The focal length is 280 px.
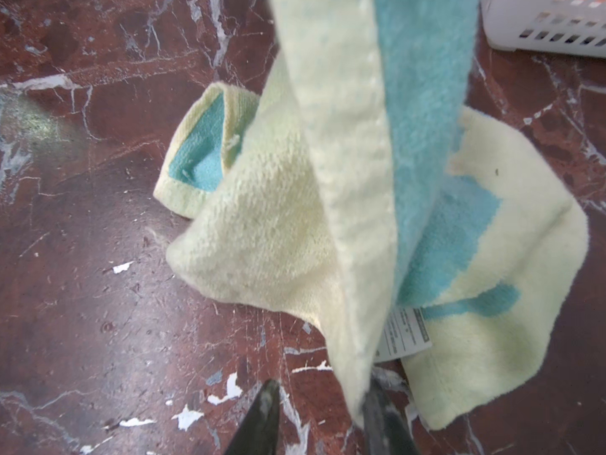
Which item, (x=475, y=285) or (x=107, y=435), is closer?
(x=475, y=285)

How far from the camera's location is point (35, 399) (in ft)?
0.485

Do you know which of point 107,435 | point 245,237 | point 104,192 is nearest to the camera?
point 245,237

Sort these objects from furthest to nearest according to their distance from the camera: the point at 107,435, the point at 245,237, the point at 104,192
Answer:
the point at 104,192 > the point at 107,435 > the point at 245,237

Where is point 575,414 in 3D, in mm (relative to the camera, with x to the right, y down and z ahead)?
(140, 89, 138)

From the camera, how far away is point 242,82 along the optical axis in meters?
0.204

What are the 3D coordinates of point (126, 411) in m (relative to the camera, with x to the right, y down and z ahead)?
(-0.086, 0.085, 0.145)

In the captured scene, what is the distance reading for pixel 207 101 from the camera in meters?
0.161

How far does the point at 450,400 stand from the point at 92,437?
17.2 centimetres

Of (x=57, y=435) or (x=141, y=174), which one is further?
(x=141, y=174)

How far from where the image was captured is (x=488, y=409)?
140 mm

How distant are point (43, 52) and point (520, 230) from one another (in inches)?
12.44

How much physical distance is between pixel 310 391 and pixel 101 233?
0.474 ft

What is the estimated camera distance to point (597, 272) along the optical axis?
159 mm

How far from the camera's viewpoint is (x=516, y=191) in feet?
0.387

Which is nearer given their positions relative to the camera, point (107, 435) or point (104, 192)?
point (107, 435)

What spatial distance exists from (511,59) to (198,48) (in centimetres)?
23.3

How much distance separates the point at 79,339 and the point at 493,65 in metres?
0.312

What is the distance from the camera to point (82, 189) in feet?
0.597

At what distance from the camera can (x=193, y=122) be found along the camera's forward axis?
0.536ft

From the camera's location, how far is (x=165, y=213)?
0.577ft

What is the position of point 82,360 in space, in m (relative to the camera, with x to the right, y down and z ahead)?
(-0.113, 0.064, 0.153)

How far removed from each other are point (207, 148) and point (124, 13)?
0.500ft
